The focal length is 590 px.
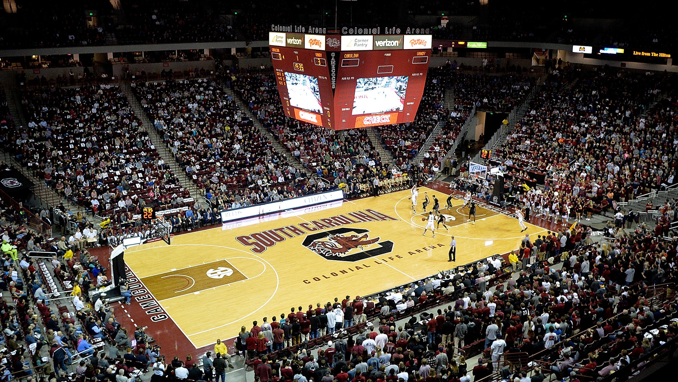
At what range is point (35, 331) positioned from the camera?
57.4 ft

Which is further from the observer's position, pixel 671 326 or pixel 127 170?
pixel 127 170

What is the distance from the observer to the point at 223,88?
44.4m

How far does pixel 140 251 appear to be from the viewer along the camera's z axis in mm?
28250

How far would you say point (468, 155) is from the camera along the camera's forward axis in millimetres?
43250

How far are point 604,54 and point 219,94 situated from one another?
89.4 feet

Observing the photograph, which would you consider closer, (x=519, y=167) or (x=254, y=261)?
(x=254, y=261)

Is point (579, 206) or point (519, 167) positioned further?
point (519, 167)

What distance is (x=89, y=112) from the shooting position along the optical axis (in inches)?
1465

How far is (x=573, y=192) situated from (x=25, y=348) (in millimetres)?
27986

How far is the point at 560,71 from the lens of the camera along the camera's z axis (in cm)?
4506

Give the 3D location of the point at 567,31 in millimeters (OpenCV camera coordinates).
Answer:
(17130, -11931, 43938)

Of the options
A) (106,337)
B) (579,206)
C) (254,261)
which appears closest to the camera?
(106,337)

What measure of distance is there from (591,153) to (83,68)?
115ft

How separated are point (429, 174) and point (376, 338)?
2463 cm

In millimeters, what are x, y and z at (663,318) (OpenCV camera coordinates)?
(8979, 3517, 16188)

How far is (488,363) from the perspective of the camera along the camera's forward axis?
579 inches

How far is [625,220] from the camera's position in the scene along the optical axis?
30172 millimetres

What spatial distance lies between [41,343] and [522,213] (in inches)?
993

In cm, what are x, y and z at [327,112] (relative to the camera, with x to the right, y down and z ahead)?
(-54, -372, 2762)

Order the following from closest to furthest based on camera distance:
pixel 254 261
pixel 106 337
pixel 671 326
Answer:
pixel 671 326 < pixel 106 337 < pixel 254 261

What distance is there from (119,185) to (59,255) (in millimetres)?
8352

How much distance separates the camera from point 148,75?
43.0 metres
